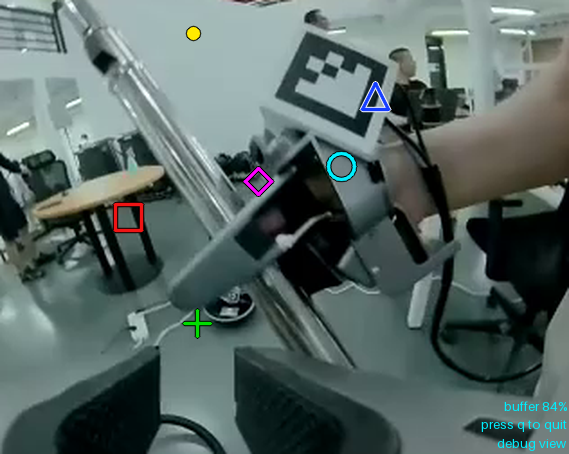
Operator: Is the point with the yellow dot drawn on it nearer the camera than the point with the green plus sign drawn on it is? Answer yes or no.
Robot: No.
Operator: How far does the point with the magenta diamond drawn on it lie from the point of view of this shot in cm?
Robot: Approx. 388 cm.
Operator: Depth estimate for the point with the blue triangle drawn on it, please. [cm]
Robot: Approx. 15 cm.
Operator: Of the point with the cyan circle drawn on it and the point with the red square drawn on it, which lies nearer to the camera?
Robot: The point with the cyan circle drawn on it.
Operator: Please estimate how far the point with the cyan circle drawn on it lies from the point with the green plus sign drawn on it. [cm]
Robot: Approx. 152 cm.
